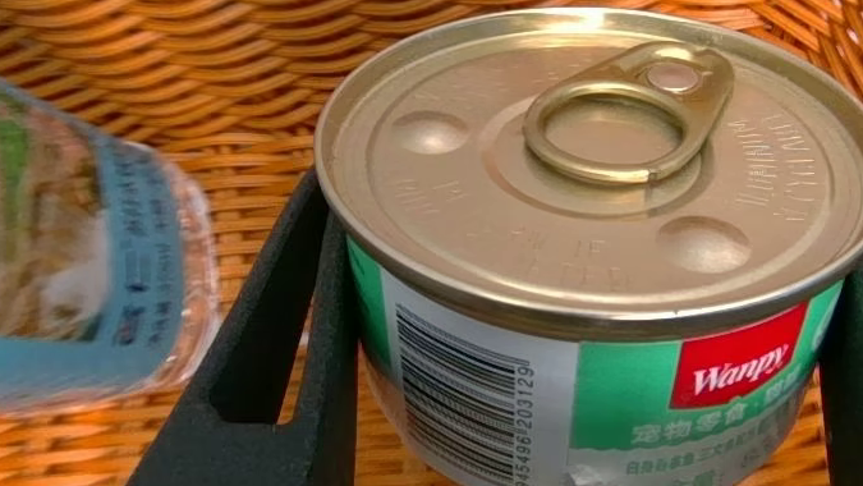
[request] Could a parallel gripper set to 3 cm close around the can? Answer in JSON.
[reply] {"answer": false}
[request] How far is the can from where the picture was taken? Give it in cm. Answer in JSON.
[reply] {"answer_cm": 9.0}
